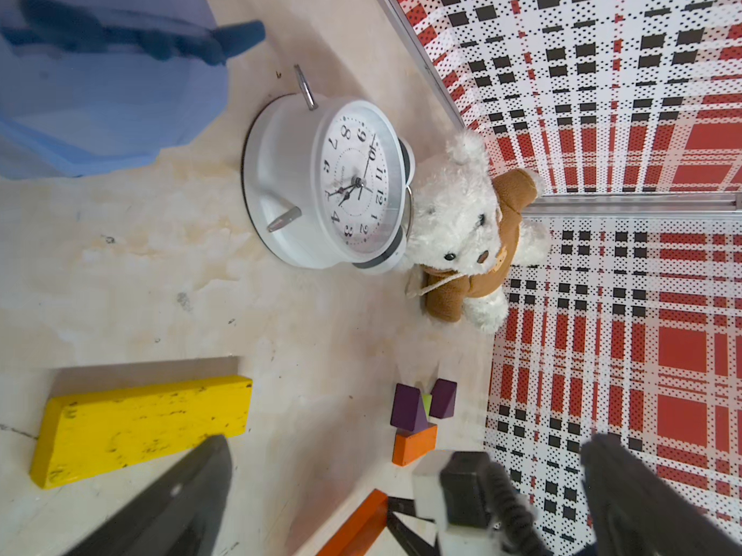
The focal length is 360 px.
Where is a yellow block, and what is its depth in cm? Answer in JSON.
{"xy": [104, 431], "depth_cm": 15.2}
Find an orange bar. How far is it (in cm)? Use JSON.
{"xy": [344, 550], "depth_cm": 27.2}
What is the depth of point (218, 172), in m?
0.205
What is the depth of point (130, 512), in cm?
6.7
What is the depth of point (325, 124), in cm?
20.6
